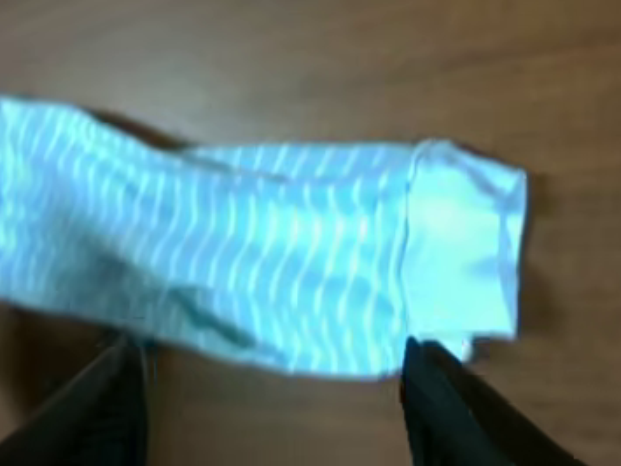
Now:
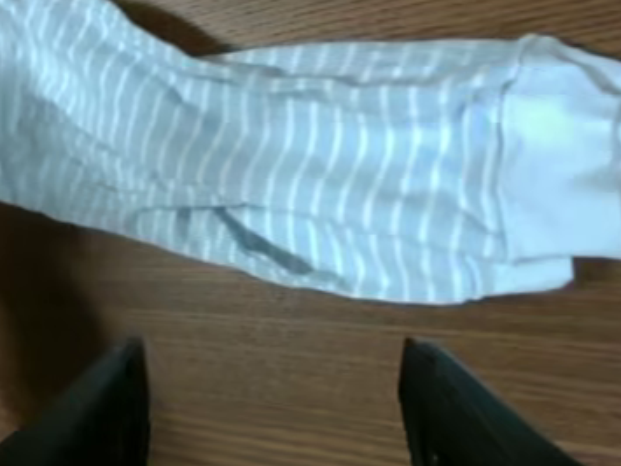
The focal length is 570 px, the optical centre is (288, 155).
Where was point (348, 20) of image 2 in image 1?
[350, 122]
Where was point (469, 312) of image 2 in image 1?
hidden
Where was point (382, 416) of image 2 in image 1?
out of view
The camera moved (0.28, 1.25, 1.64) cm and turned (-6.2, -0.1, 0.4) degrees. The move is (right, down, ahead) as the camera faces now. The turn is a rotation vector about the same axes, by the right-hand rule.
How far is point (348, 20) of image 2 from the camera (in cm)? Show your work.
Same point in image 1: (350, 122)
Lens distortion: small
Without the rotation = (350, 122) rotated by (6.2, 0.1, -0.4) degrees = (351, 59)
Parallax in y = 59 − 20 = 39 px
Pixels from centre = 59 − 155 = -96 px
Depth = (focal length × move down − pixels from centre × move ahead) ÷ parallax = (570 × 1.25 − (-96) × 1.64) ÷ 39 = (712.5 − (-157.44)) ÷ 39 = 869.94 ÷ 39 = 22.3 cm
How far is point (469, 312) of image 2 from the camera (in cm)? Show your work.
Same point in image 1: hidden, so can't triangulate
Depth by eye ≈ 19.9 cm
